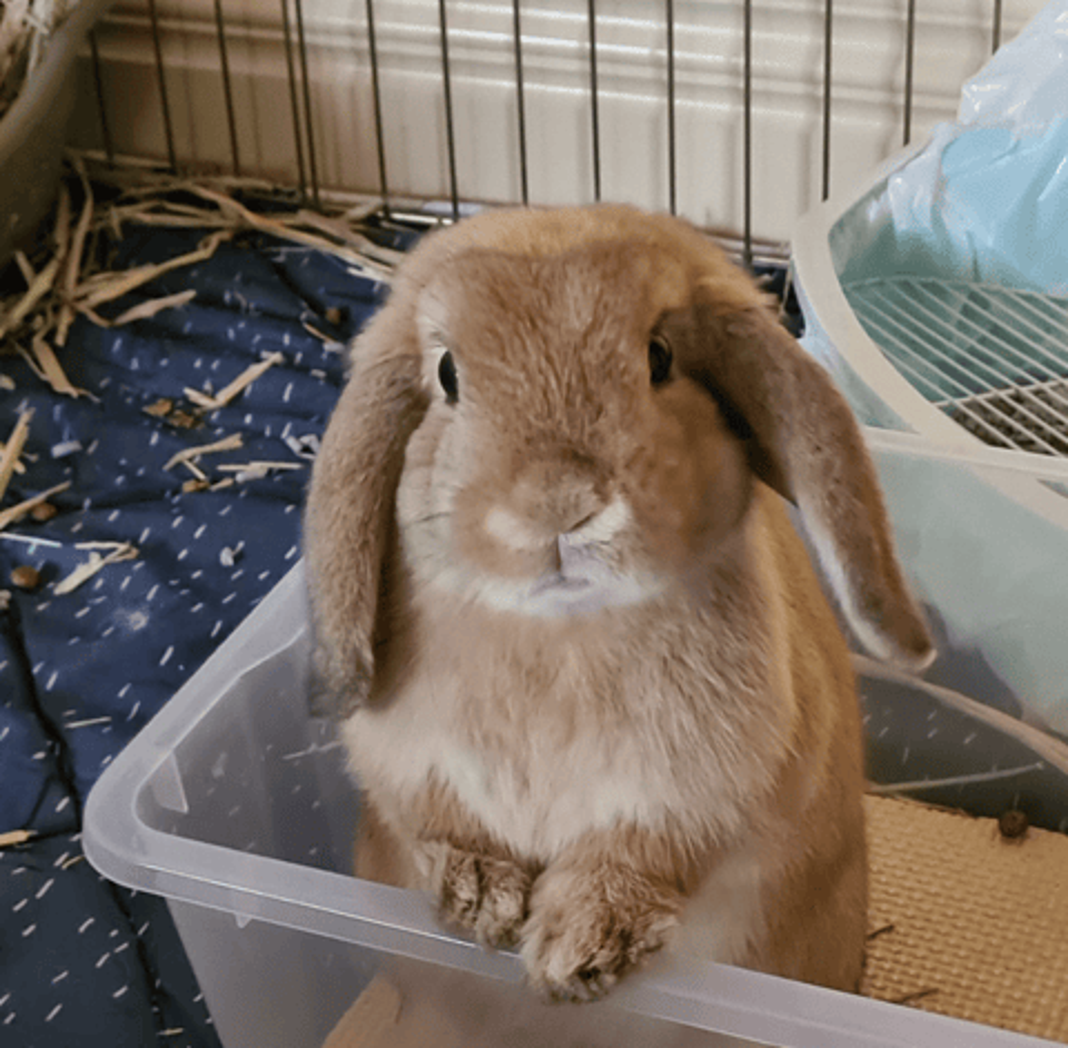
Prompt: Before the grasp: does the rabbit at [604, 606] fit within a 300 mm grip aperture?
[A] No
[B] Yes
Response: B

Prompt: Estimate the camera's range to the rabbit at [604, 606].
[A] 254 mm
[B] 533 mm
[C] 121 mm
Response: B

